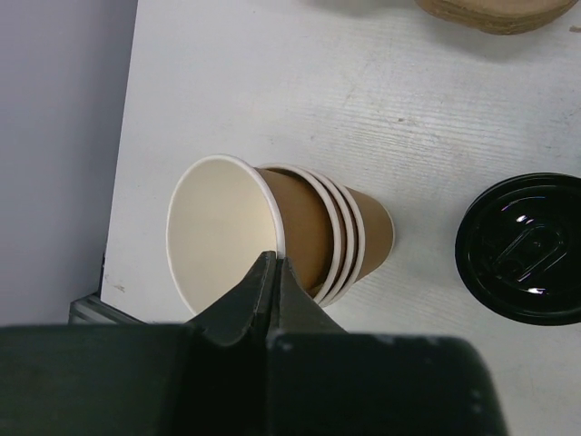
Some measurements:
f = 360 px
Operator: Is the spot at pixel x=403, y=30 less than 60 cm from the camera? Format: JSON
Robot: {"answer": true}
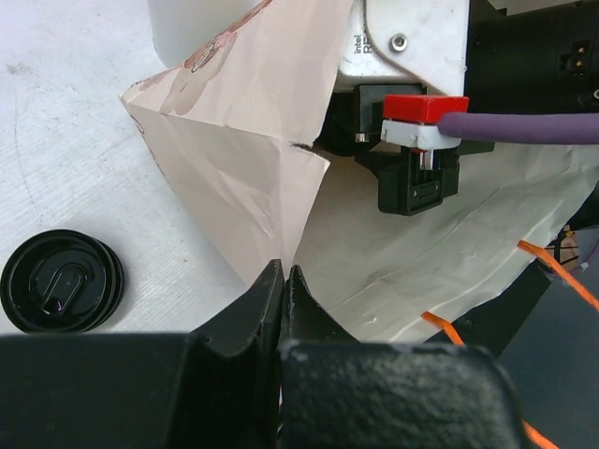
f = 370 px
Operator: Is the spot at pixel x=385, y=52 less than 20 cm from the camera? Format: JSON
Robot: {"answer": true}
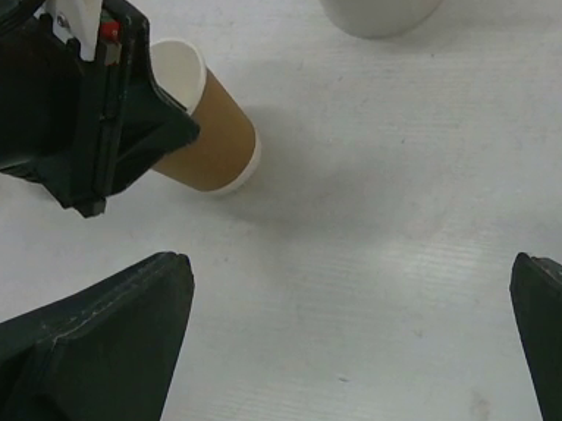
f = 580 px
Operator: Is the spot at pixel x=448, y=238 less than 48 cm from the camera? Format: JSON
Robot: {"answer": true}
